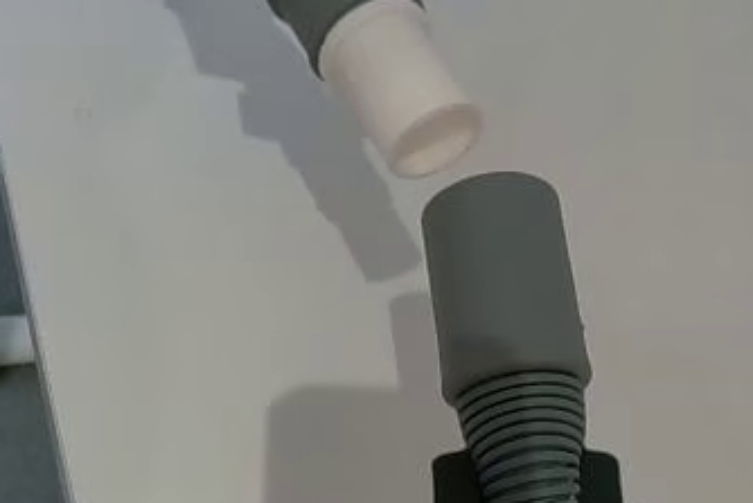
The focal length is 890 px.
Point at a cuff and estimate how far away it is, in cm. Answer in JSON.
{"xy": [503, 269], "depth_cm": 16.4}
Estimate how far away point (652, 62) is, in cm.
40.8
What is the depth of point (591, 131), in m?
0.373
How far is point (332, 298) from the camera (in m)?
0.298
